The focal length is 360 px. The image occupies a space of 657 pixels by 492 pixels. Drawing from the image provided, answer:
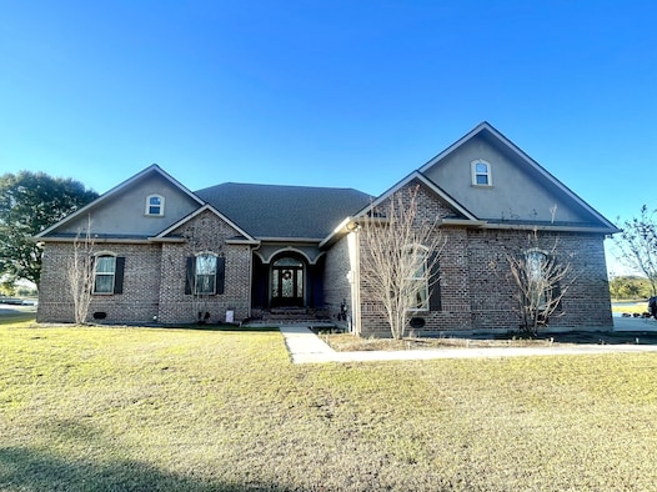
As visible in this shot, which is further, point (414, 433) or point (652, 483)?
point (414, 433)

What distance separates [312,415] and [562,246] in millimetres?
12663

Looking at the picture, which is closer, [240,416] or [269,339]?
[240,416]

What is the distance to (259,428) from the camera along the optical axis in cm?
405

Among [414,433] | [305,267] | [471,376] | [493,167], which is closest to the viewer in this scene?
[414,433]

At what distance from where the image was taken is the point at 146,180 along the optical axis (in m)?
16.2

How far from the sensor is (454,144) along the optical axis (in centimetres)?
1364

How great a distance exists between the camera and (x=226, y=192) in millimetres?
21661

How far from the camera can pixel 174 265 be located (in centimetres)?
1479

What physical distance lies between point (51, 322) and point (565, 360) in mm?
17693

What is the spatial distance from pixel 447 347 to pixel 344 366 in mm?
3493

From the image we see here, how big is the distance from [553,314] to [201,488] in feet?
44.3

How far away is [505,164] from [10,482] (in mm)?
15544

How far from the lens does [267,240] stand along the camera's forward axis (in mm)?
17292

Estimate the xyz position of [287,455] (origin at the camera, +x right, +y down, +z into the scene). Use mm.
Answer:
(-397, 2027, 3483)

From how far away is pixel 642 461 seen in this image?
11.6 ft

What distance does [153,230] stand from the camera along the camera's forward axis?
15.8 meters

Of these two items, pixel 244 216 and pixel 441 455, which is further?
pixel 244 216

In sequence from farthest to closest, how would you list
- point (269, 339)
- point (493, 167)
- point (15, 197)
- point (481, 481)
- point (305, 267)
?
point (15, 197) → point (305, 267) → point (493, 167) → point (269, 339) → point (481, 481)

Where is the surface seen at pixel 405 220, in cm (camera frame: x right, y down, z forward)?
(237, -79, 1130)

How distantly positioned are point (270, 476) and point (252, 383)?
8.59 ft

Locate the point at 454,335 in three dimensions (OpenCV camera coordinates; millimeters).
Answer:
(3937, 2818, 11475)

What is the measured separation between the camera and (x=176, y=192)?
16.4 meters
